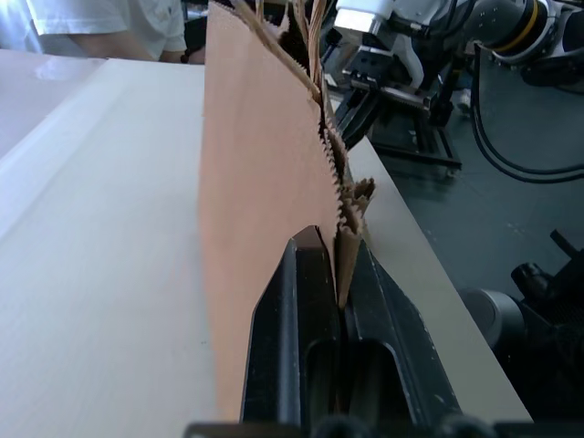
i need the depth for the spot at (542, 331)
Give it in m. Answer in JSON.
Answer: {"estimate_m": 0.413}
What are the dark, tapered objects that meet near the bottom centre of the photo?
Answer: They are the jaws of a gripper.
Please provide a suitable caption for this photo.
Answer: A black gripper grasps the serrated edge of a brown paper bag standing on a pale table.
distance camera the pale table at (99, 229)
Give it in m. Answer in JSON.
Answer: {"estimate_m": 0.267}
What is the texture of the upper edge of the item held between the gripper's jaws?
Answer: The edge is jagged, with a serrated, zigzag outline.
